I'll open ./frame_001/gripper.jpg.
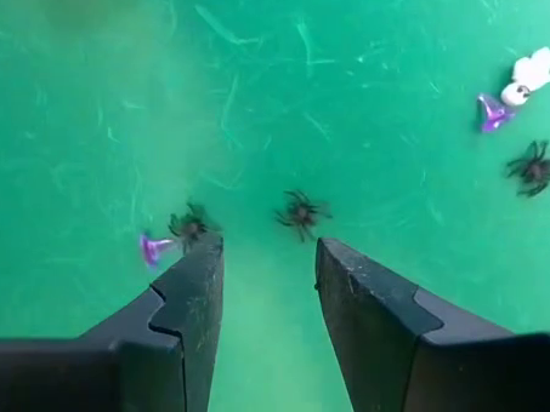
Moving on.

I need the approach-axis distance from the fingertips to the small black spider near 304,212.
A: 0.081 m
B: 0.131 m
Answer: B
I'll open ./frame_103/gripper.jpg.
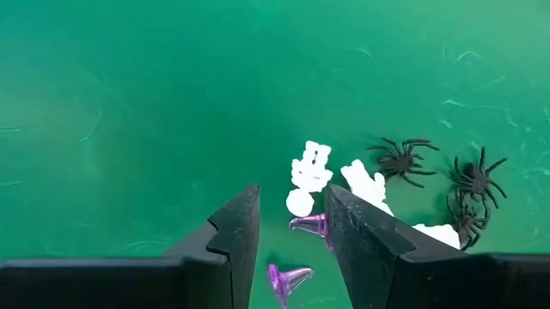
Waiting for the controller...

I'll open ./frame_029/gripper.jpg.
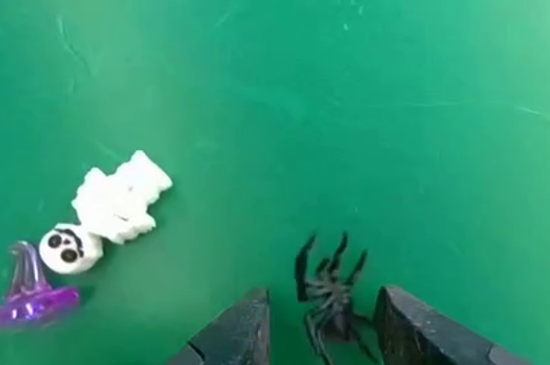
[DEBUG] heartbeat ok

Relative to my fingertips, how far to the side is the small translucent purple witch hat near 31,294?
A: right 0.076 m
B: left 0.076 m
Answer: B
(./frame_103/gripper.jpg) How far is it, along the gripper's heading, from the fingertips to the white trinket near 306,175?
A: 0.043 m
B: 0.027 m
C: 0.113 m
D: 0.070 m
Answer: B
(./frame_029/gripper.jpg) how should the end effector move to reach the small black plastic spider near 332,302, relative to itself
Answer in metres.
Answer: left 0.000 m; up 0.002 m; forward 0.001 m
